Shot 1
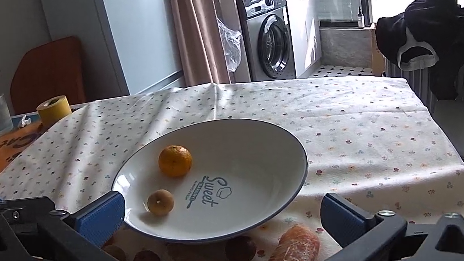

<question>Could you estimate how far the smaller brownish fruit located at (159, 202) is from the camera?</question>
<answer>29.4 cm.</answer>
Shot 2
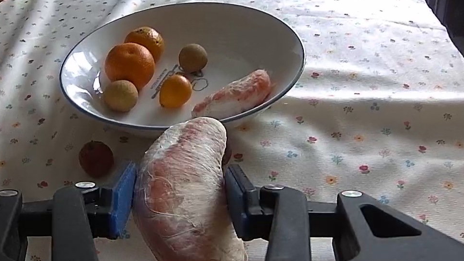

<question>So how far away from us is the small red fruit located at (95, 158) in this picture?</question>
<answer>24.1 cm.</answer>
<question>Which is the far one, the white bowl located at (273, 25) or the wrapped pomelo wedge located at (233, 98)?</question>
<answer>The white bowl.</answer>
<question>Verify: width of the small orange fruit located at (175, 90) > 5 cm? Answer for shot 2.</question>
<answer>Nope.</answer>
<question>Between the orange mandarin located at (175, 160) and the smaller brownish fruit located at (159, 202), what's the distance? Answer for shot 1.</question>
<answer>6.7 cm.</answer>
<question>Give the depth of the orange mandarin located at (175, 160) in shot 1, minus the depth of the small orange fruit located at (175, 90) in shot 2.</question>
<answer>6.3 cm.</answer>
